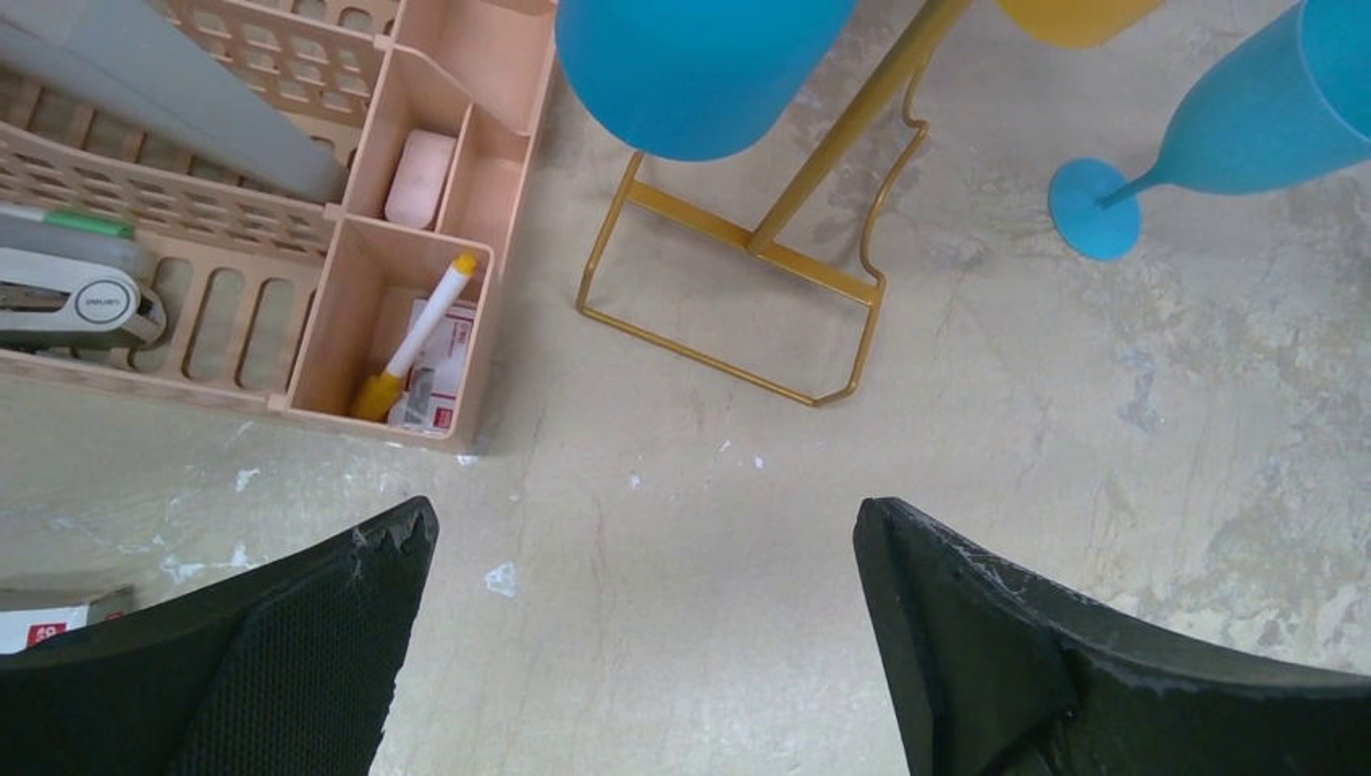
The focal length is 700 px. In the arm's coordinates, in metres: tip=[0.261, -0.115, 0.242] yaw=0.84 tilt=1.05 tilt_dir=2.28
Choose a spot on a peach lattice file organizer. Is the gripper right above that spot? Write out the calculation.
Peach lattice file organizer: pixel (293, 282)
Where the gripper would land: (584, 529)
Gap right in the image ≈ -0.151 m
Gap up in the image ≈ 0.122 m
Image right, in the arm's axes = (cos(yaw), sin(yaw)) = (cos(0.84), sin(0.84)) = (0.667, 0.745)
Image up, in the arm's axes = (-sin(yaw), cos(yaw)) = (-0.745, 0.667)
Move = gap right · image right + gap up · image up = -0.151 · (0.667, 0.745) + 0.122 · (-0.745, 0.667) = (-0.192, -0.031) m
New position = tip + move = (0.261, -0.115) + (-0.192, -0.031) = (0.069, -0.146) m
Distance to move = √((-0.192)² + (-0.031)²) = 0.194 m
Lined up (within 0.02 m)? 0.194 ≥ 0.02, so no
